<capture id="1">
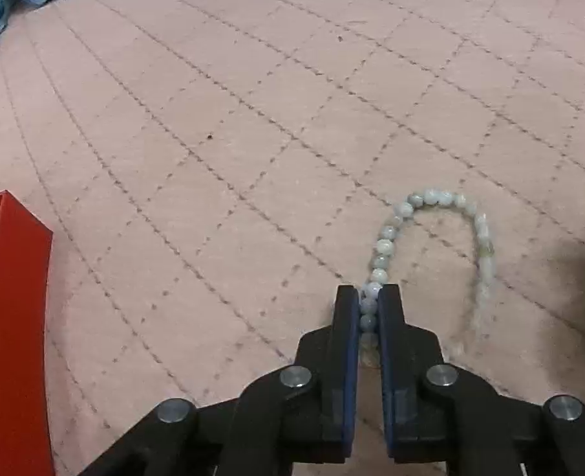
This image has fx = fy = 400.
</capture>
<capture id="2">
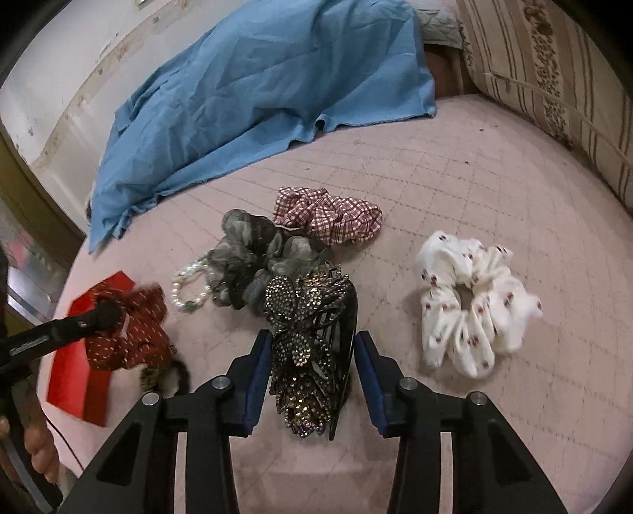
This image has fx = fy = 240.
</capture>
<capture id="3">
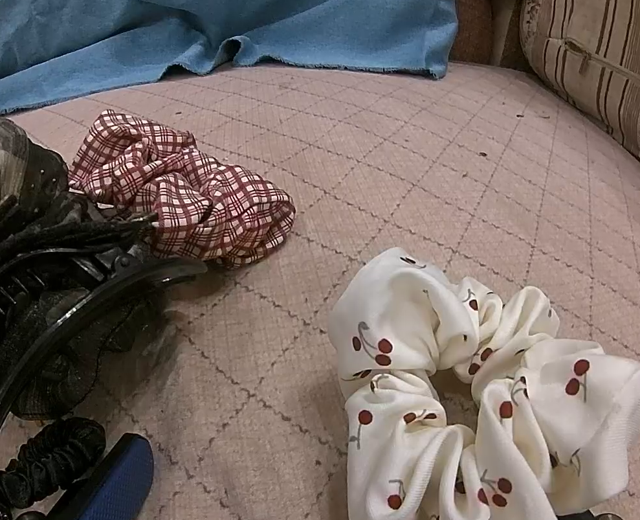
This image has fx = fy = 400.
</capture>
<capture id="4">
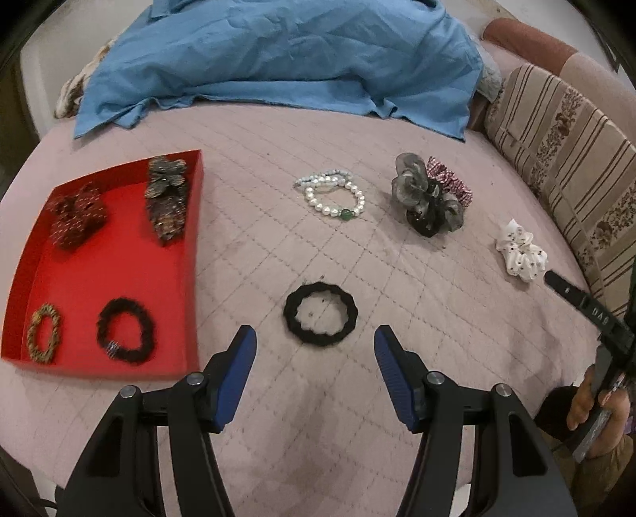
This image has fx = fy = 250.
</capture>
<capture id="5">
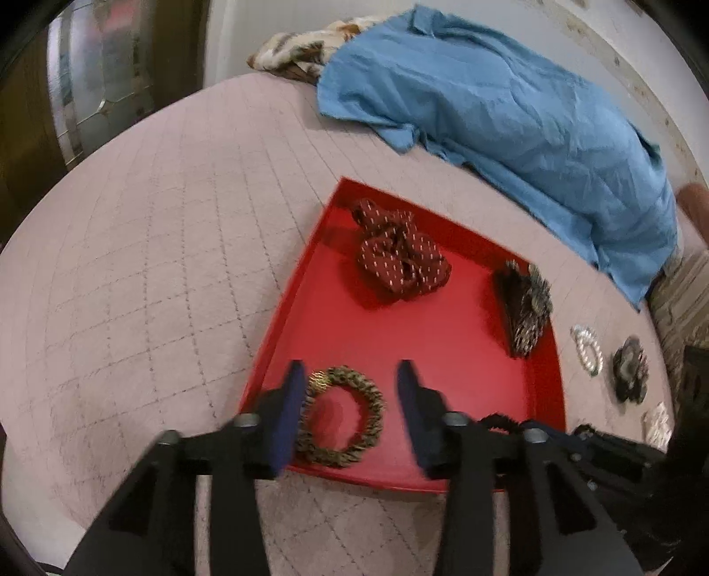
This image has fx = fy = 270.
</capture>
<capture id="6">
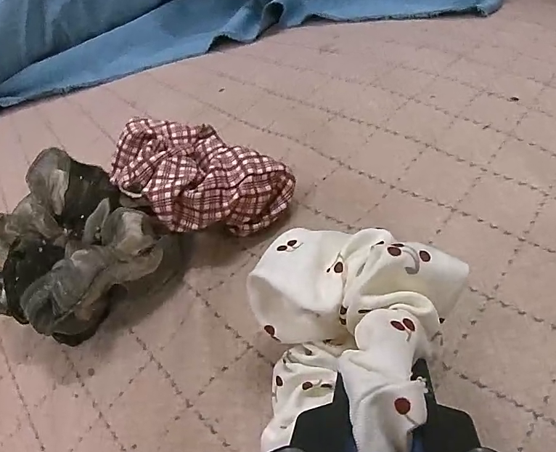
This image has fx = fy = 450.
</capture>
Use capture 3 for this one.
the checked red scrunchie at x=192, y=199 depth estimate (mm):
132
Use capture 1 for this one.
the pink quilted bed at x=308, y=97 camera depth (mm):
169
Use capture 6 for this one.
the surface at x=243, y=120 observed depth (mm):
294
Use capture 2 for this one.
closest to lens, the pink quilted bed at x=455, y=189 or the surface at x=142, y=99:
pink quilted bed at x=455, y=189
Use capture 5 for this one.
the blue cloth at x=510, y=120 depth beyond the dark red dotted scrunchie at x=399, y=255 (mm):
148
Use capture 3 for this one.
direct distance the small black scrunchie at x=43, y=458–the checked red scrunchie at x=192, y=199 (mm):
95
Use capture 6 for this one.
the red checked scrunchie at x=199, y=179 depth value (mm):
193
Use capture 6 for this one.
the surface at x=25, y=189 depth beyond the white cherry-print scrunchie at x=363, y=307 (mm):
208
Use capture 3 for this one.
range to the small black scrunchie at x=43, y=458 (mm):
74
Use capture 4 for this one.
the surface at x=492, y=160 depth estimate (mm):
457
